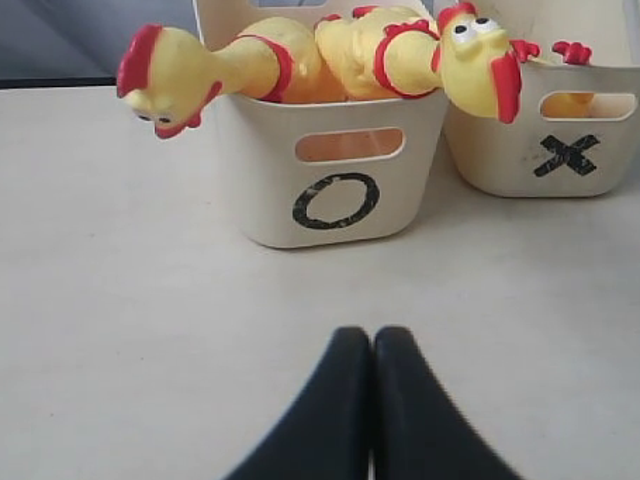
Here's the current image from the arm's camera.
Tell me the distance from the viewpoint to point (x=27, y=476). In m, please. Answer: 0.41
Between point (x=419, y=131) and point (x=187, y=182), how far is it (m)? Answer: 0.22
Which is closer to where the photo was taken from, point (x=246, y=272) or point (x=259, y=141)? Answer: point (x=259, y=141)
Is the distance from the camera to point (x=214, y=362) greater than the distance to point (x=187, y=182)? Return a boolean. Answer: False
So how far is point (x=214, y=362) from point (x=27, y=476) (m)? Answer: 0.12
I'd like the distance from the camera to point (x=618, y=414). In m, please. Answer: 0.46
